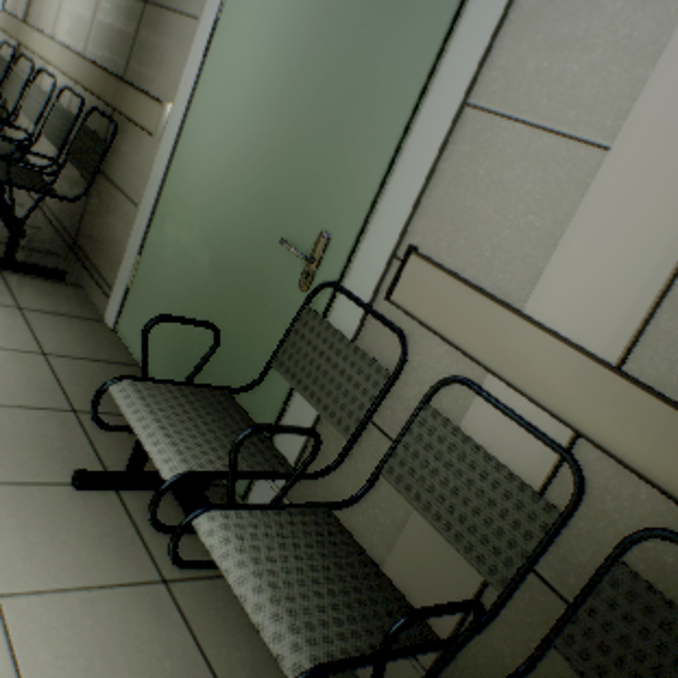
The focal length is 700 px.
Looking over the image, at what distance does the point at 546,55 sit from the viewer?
6.42 ft

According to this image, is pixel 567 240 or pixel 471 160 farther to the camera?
pixel 471 160

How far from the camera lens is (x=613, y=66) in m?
1.80

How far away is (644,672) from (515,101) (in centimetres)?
147

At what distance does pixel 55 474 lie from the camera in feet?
7.73

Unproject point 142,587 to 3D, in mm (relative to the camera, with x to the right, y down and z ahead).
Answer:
(-594, 753, 2027)

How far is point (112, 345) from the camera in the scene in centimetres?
356

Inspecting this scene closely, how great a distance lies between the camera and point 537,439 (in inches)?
68.7

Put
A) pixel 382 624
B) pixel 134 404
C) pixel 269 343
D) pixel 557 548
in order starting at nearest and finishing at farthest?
pixel 382 624
pixel 557 548
pixel 134 404
pixel 269 343

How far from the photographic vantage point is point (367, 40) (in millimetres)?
2478

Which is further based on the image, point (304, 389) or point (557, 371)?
point (304, 389)

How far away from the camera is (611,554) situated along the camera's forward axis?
1.54 metres

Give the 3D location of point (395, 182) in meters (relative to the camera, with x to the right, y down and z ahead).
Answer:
(0.17, -0.49, 2.27)

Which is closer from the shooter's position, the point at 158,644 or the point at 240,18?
the point at 158,644

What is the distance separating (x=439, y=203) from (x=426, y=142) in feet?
0.65

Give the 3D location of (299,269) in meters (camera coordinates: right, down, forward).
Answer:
(-0.15, -0.25, 2.58)

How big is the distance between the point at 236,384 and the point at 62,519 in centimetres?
88

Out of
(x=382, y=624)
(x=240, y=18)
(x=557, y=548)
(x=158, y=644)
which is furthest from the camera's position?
(x=240, y=18)

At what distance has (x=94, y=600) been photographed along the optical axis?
190cm

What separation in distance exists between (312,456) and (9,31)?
5820mm

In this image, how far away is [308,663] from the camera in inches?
54.0

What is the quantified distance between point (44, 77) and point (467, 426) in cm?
481

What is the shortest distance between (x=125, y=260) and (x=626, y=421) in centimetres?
285
